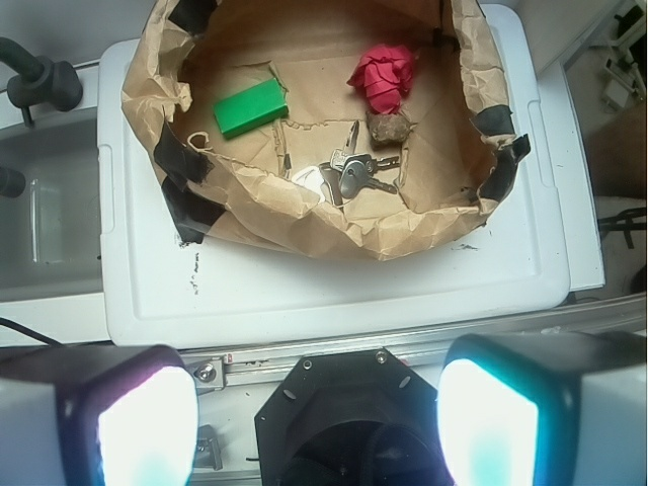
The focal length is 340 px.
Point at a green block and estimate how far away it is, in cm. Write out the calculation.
Position in the image: (249, 108)
Opposite edges: (218, 122), (282, 95)
Apparent span = √((282 − 218)² + (122 − 95)²) = 69 px
Actual span ≈ 6.1 cm
Depth = focal length × actual span / apparent span = 340 × 6.1 / 69 = 30.1 cm
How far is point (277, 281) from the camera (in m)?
0.287
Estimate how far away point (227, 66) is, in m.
0.303
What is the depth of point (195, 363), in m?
0.280
